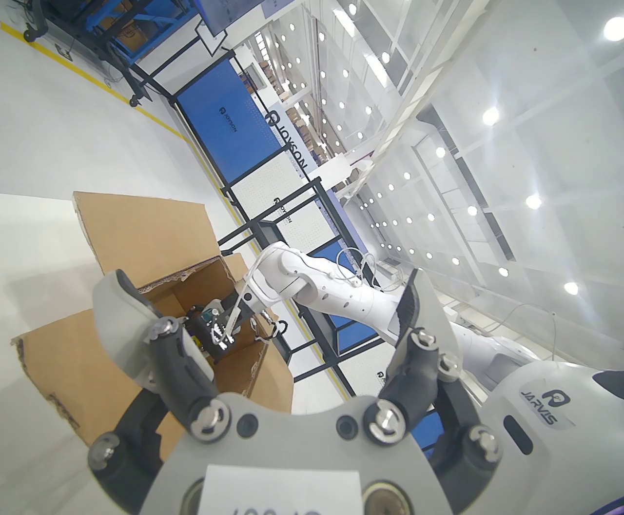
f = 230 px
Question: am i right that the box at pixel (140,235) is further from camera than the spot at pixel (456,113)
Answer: nope

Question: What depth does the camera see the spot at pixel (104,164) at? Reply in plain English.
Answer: 1.42 m from the camera.

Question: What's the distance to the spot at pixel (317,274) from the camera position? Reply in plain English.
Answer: The depth is 0.44 m.

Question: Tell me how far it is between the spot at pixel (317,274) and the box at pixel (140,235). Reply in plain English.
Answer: Best guess: 0.29 m.

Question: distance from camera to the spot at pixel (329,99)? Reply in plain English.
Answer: Close to 5.74 m.

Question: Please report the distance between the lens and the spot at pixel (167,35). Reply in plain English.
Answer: Approximately 2.34 m.

